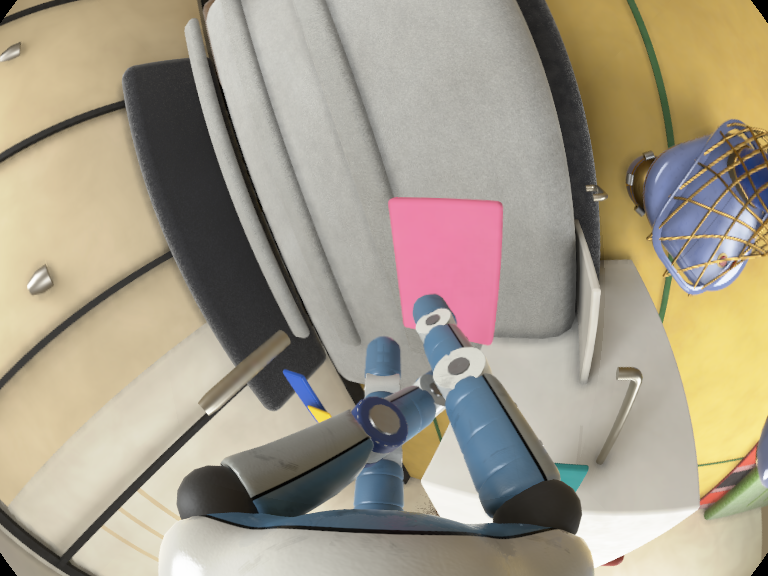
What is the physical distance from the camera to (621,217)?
0.724m

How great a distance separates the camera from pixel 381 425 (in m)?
0.072

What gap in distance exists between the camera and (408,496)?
257.7 centimetres

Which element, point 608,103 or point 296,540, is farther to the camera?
point 608,103

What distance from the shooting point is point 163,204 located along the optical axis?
34.58 inches

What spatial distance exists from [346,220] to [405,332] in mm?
368

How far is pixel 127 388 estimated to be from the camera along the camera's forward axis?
82.9 cm

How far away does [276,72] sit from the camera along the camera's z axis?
602 mm

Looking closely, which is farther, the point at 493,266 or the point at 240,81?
the point at 240,81

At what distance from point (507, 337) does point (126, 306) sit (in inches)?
56.16

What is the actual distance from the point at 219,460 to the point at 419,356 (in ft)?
4.211

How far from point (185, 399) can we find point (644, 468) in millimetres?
1650

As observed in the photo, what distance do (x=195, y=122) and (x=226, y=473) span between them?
1468mm

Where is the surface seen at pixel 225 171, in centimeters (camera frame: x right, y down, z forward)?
(-60.0, -44.1, 88.5)

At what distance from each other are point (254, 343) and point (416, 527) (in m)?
1.403

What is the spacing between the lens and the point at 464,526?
2.7cm

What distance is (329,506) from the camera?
1792 millimetres

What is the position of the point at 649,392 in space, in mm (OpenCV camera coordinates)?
(535, 211, 357)

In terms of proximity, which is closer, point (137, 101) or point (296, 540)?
point (296, 540)

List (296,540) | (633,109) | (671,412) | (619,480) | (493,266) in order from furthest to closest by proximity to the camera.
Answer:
(633,109)
(671,412)
(619,480)
(493,266)
(296,540)

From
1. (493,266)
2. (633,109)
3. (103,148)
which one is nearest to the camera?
(493,266)

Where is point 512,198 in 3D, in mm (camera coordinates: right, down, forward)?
(262, -182, 513)

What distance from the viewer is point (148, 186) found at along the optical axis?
32.84 inches
